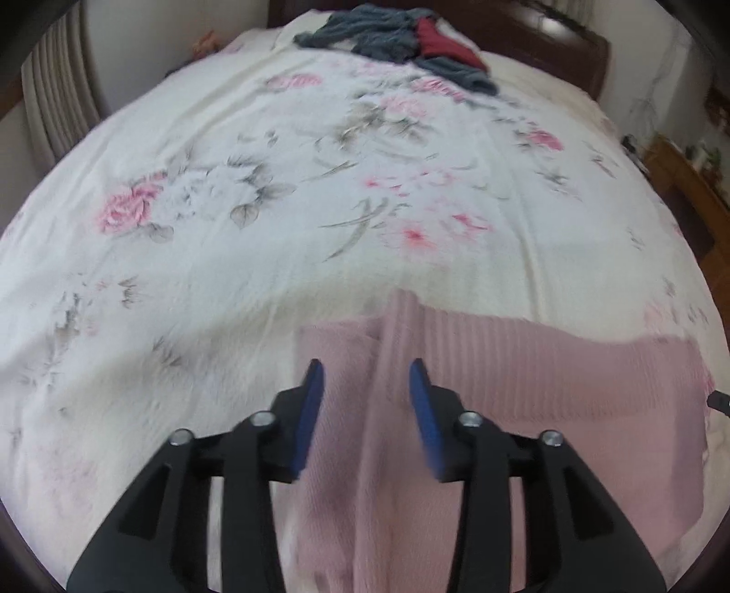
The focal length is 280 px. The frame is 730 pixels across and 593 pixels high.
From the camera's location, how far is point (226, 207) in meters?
0.233

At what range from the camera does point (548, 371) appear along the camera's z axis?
18.0 cm

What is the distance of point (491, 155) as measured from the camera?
351 millimetres

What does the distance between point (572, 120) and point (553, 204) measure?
2.201ft

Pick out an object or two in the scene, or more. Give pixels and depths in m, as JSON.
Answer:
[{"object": "floral bedspread", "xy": [273, 183], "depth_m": 0.257}, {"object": "pink knit garment", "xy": [524, 378], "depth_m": 0.178}]

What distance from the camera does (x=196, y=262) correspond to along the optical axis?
19.4cm

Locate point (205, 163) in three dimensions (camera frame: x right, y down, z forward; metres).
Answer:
(-0.195, -0.166, 0.269)

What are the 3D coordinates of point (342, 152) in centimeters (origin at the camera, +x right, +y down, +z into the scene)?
(-2.8, -17.6, 29.9)

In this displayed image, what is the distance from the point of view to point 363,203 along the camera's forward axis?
9.91 inches

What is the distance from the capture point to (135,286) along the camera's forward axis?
0.170 m

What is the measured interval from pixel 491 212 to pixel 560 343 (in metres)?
0.160

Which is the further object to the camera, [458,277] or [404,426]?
[458,277]

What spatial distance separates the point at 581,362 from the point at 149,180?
19.81 inches

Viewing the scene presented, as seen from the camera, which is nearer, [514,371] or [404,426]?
[404,426]

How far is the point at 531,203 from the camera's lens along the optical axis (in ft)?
1.009

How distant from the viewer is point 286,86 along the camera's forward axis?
40.0 centimetres

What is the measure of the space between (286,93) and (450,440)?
0.537 meters

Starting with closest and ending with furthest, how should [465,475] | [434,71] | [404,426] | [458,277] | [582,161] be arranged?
[465,475] < [404,426] < [458,277] < [582,161] < [434,71]
